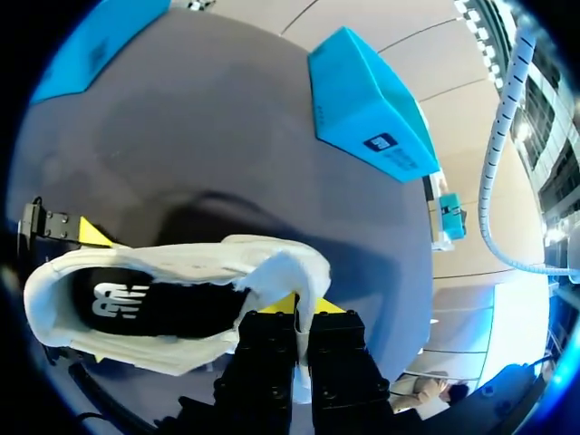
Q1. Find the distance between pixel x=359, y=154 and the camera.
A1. about 37.1 centimetres

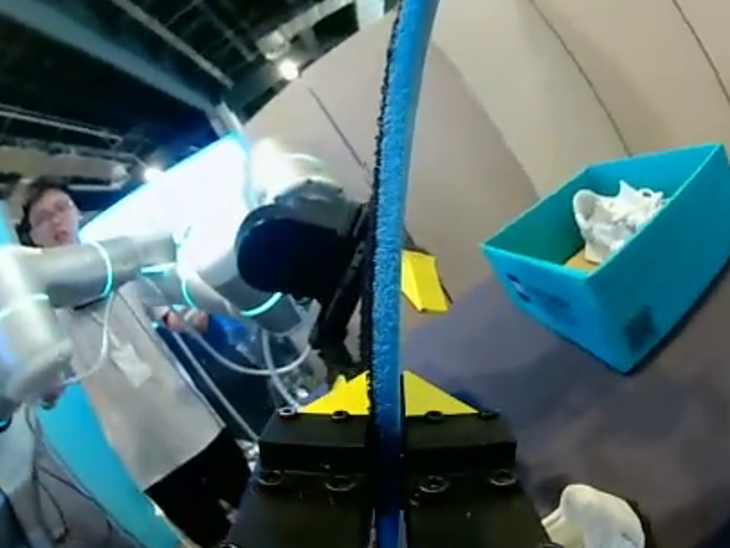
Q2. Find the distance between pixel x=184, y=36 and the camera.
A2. about 417.6 centimetres

